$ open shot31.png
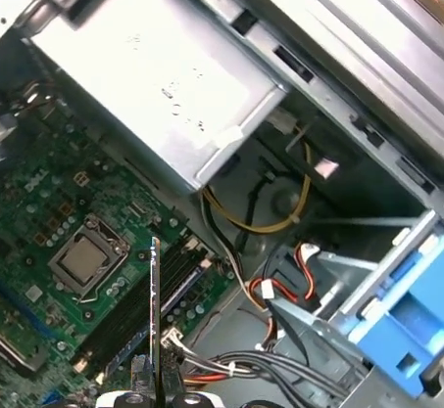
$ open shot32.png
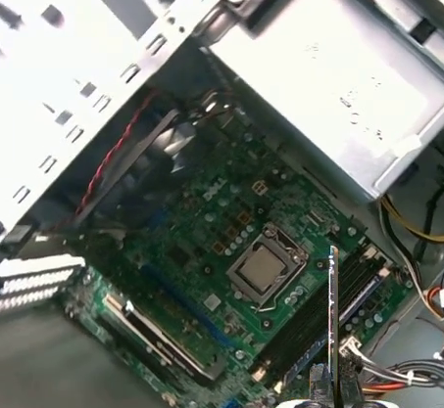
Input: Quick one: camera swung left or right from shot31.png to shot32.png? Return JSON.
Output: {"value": "left"}
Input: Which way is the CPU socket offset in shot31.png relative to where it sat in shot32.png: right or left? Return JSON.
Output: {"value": "left"}
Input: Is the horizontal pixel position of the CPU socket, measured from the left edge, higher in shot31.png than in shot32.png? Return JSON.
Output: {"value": "no"}
